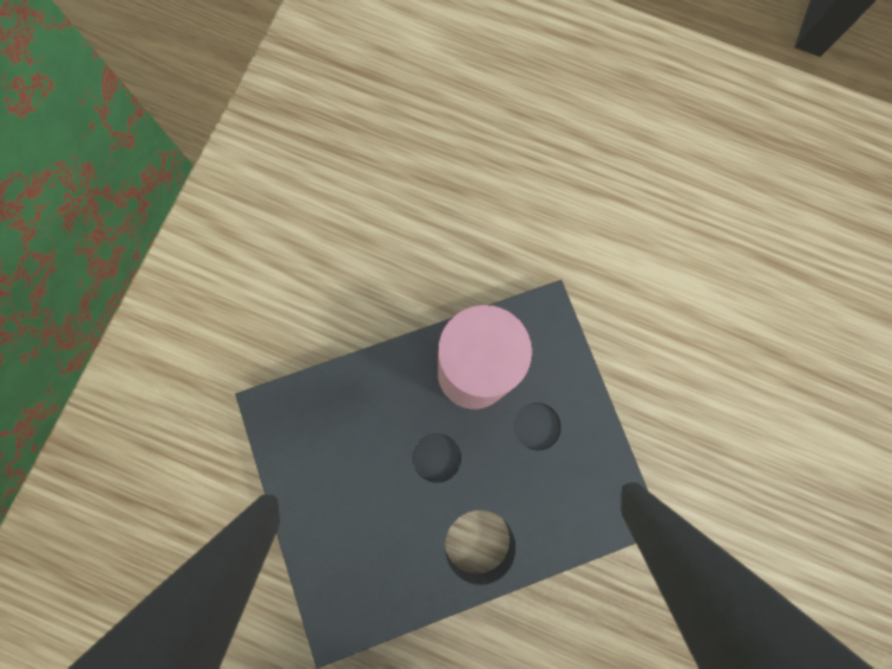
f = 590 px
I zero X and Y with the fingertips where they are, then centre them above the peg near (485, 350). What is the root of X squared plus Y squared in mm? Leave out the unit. 43
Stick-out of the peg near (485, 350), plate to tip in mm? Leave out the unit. 56
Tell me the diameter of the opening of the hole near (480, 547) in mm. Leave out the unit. 27
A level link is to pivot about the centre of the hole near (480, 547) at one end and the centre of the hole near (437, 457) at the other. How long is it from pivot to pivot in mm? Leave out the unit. 38
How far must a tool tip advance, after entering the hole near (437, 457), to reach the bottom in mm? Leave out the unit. 7
